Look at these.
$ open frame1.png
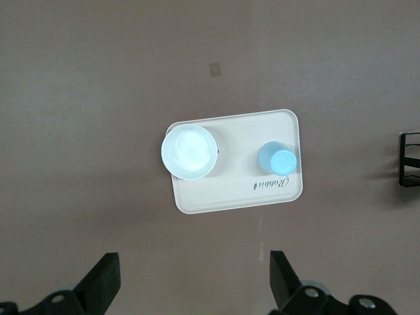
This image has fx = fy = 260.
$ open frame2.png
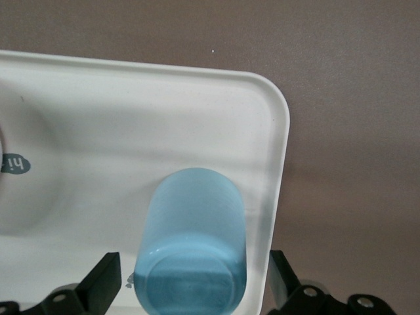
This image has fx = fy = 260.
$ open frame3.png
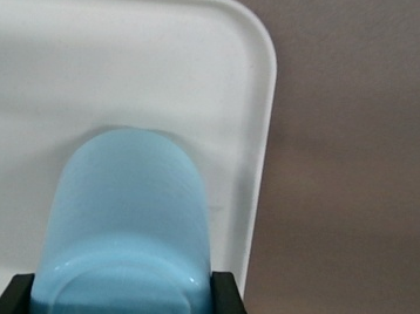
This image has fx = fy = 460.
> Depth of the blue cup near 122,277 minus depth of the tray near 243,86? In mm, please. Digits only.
-83
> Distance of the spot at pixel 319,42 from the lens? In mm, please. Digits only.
217
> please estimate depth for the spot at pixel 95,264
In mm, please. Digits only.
130
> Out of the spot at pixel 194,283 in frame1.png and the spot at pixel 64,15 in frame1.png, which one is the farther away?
spot at pixel 194,283 in frame1.png
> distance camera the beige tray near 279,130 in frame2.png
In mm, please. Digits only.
187
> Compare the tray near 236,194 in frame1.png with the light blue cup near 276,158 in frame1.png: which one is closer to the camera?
light blue cup
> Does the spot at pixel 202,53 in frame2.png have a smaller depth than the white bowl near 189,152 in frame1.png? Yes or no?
Yes
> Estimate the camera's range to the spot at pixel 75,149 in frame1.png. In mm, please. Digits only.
588
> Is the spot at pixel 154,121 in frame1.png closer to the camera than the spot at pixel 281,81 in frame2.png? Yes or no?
No
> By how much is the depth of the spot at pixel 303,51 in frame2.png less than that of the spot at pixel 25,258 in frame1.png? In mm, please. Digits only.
446
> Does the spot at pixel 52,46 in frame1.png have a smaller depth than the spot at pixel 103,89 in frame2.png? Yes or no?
No
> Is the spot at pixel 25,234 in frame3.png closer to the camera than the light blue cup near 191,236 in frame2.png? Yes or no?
No
